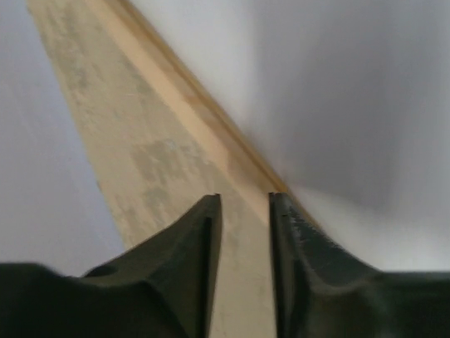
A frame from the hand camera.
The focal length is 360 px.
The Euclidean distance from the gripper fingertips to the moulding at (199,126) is 5.1 centimeters.
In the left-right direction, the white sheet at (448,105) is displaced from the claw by 6.7 centimeters to the right.
